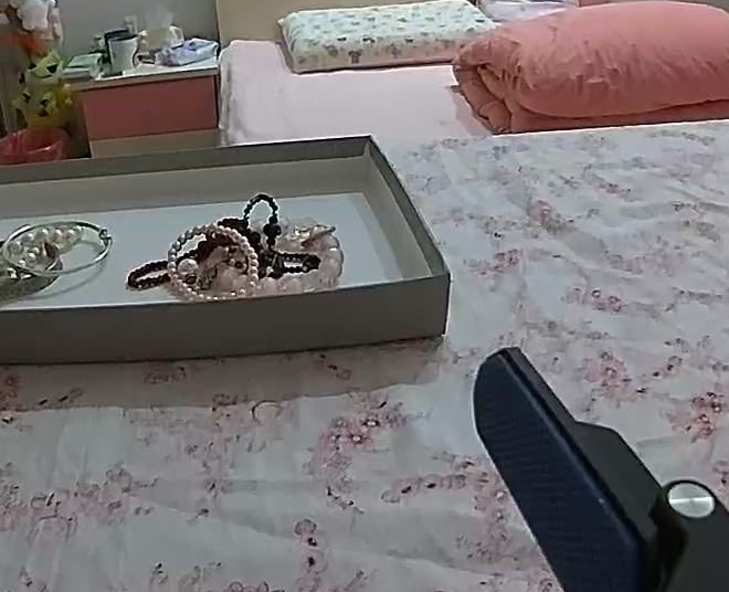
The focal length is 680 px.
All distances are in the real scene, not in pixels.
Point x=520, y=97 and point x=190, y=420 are 1.18 m apart.
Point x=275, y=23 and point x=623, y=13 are 1.26 m apart.
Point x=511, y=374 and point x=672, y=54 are 1.40 m apart.
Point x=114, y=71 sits 1.99 m from the camera.
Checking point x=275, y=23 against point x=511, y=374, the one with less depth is point x=511, y=374.
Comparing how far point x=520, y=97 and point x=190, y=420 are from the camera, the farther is point x=520, y=97.
